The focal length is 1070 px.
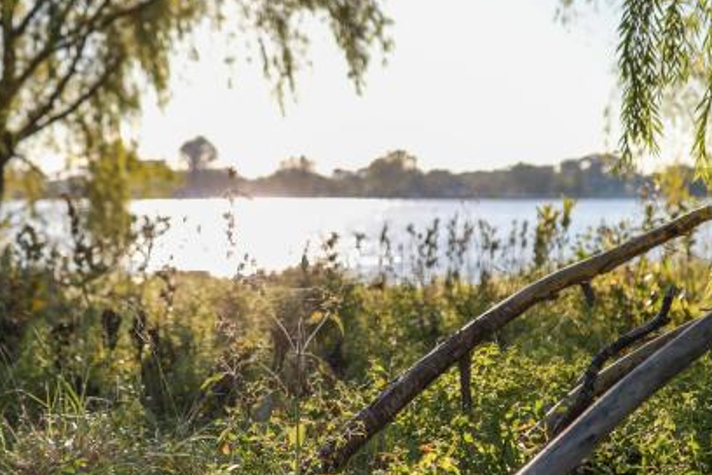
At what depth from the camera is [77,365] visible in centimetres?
624

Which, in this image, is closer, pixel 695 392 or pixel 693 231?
pixel 695 392

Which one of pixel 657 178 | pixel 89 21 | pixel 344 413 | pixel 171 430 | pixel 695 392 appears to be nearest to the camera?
pixel 695 392

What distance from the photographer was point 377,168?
33.2 ft

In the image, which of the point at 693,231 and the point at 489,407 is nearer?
the point at 489,407

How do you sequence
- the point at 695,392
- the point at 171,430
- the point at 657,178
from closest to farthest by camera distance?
1. the point at 695,392
2. the point at 171,430
3. the point at 657,178

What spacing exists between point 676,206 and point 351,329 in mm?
2554

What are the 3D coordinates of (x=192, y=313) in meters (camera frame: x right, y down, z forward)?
(-1.30, 0.60, 8.34)

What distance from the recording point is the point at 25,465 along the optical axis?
181 inches

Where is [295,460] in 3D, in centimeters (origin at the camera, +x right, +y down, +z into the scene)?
(-22, 79, 378)

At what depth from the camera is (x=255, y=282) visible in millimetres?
5425

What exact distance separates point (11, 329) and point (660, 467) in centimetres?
461

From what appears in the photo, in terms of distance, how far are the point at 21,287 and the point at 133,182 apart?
676cm

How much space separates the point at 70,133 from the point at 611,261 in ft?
36.6

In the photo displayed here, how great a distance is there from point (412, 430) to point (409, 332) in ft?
9.35

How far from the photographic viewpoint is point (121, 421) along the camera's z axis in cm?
531

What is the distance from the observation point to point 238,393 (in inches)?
202

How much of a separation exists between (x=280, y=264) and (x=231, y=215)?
3.29ft

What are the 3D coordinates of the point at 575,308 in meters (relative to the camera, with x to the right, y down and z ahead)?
(1.46, 0.48, 7.38)

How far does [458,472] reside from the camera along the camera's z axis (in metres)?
3.50

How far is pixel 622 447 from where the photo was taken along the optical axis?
3.88 metres

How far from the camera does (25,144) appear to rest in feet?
47.1

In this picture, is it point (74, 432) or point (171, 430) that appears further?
point (171, 430)
